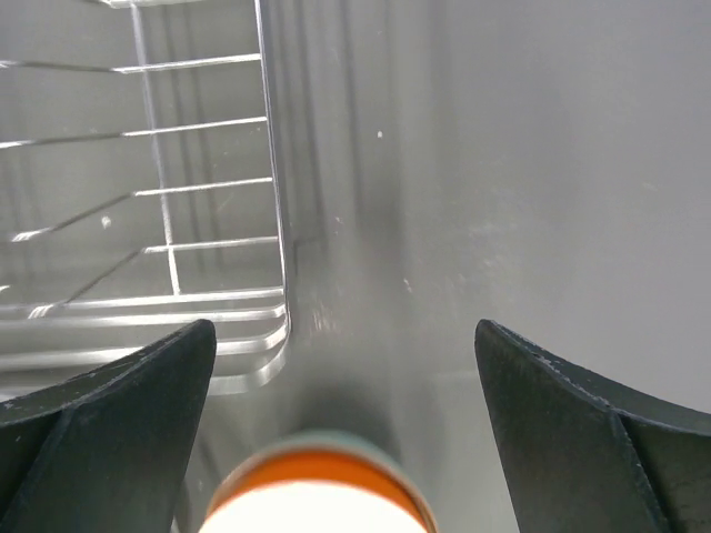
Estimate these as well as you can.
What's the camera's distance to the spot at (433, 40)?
0.23 m.

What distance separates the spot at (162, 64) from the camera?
0.24 m.

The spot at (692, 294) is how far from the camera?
0.25 m.

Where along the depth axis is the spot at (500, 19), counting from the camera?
0.23 m.

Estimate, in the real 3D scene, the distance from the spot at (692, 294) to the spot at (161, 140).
0.32 m.

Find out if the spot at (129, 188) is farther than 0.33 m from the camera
No.

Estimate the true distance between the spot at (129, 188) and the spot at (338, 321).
0.15 m.

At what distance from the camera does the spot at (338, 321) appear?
0.26 m.

